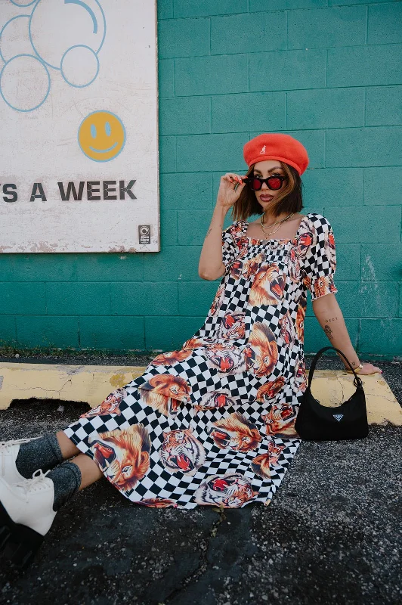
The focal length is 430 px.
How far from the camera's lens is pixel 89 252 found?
11.8 feet

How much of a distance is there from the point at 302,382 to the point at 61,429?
1356 millimetres

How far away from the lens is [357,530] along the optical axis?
1.53 m

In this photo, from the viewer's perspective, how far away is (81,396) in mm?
2564

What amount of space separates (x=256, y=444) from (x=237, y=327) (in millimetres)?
541

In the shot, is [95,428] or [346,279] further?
[346,279]

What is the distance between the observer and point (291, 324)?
6.82 feet

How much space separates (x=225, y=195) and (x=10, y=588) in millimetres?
1794

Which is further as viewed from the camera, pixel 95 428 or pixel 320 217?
pixel 320 217

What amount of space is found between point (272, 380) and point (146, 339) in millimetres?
1933

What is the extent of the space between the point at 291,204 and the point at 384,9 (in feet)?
6.84

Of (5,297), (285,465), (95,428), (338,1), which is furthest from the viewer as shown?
(5,297)

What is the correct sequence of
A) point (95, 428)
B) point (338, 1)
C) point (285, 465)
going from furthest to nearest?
point (338, 1)
point (285, 465)
point (95, 428)

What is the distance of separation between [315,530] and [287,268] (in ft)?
3.63

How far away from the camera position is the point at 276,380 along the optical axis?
6.53 ft

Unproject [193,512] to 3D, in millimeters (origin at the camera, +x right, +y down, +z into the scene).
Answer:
(-27, 795, 1641)

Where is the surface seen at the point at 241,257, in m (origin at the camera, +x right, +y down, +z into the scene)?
(0.21, -0.23, 2.24)

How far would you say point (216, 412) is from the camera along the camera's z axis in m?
1.92

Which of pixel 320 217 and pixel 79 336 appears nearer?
pixel 320 217

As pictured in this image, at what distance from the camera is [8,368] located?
2.72 m

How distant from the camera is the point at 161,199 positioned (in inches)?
139

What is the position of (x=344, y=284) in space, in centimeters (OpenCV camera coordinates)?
(114, -14, 344)

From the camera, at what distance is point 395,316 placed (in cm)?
344
